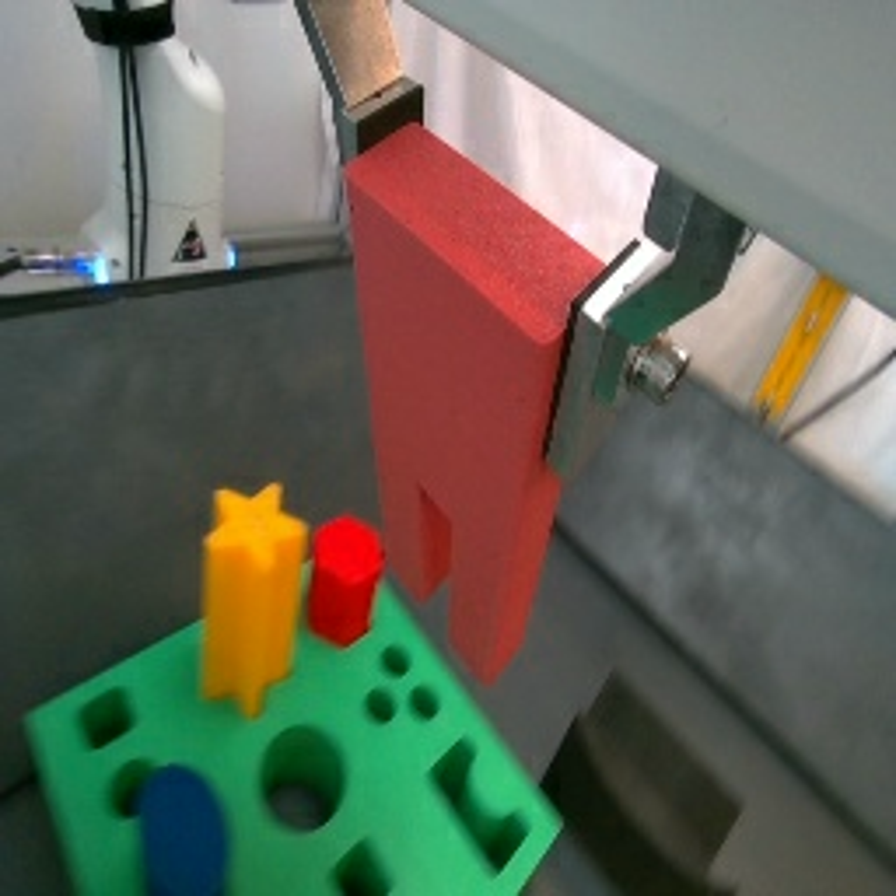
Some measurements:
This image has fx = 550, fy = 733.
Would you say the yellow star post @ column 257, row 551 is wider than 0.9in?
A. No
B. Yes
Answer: B
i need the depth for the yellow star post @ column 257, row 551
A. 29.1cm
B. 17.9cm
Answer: A
